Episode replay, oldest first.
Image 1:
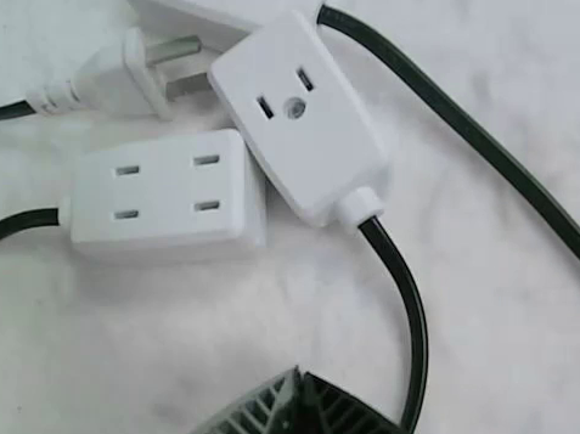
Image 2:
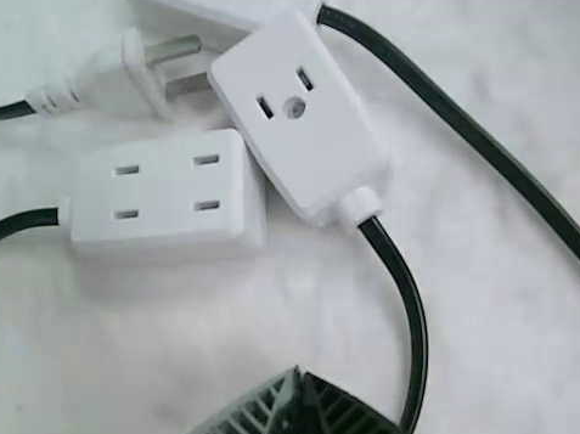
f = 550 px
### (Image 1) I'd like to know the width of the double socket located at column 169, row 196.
I'd say 3.0 cm.

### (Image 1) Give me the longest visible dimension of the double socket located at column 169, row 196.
Maybe 5.0 cm.

